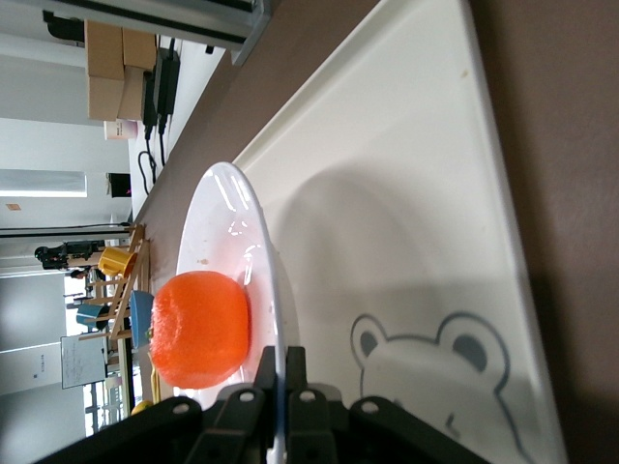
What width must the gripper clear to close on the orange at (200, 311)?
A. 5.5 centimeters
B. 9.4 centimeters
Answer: A
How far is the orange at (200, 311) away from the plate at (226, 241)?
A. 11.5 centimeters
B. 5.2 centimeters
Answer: B
